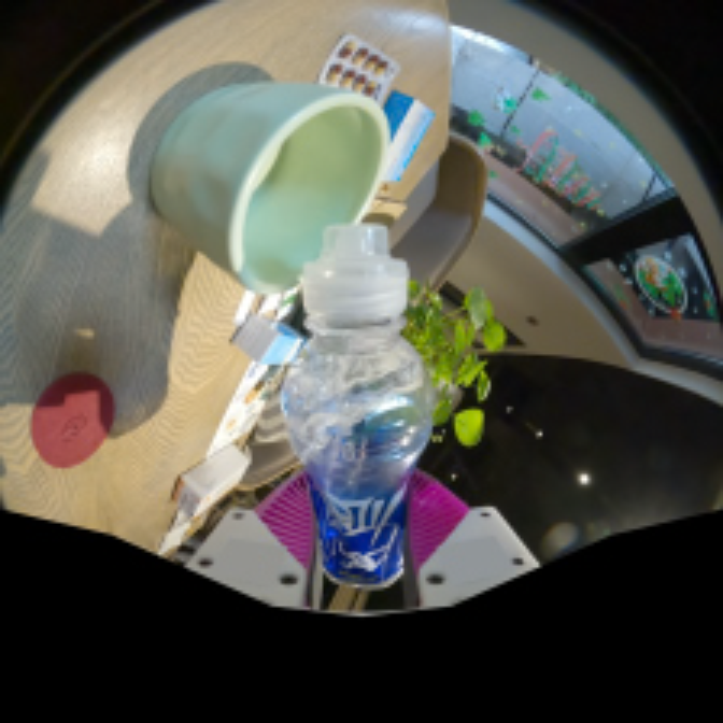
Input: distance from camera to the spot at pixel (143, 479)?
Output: Approximately 0.8 ft
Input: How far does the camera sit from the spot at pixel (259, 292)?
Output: Approximately 0.4 ft
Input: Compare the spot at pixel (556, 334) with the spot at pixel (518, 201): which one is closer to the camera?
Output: The spot at pixel (518, 201)
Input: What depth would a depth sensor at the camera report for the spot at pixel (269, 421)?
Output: Approximately 4.0 ft
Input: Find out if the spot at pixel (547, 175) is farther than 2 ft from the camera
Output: Yes
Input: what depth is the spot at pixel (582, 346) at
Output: Approximately 6.3 ft
